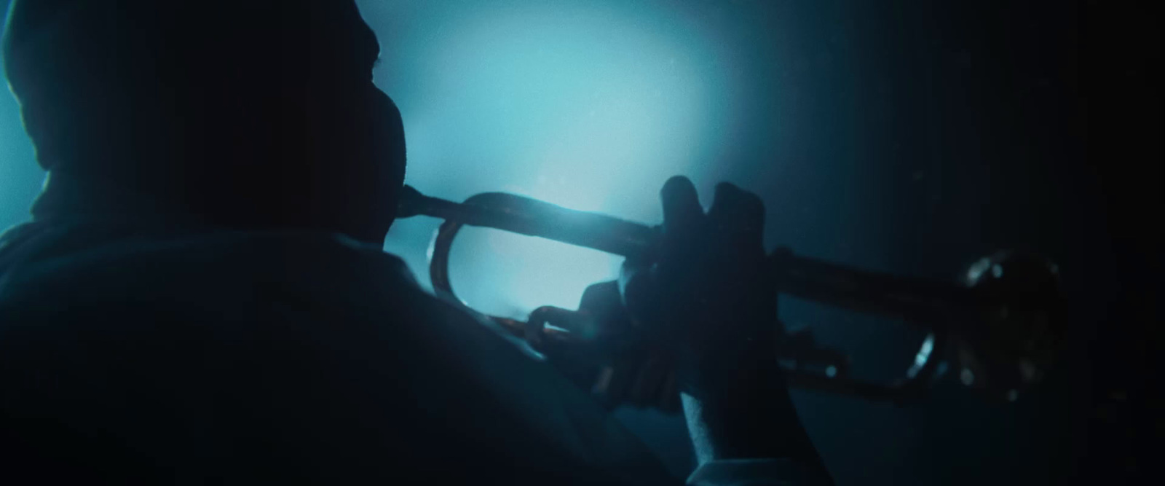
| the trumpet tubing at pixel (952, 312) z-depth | 46.1 cm |
